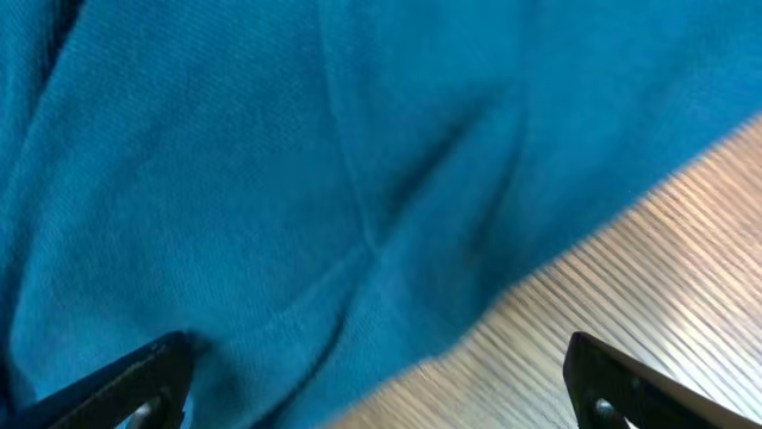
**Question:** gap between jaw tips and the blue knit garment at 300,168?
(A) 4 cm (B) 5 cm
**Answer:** (B)

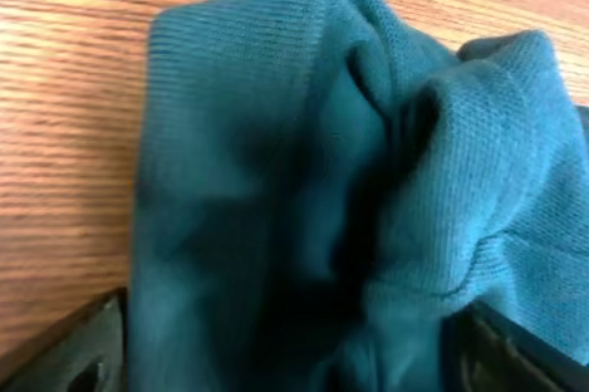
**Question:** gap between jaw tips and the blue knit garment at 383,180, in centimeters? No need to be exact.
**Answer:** 4 cm

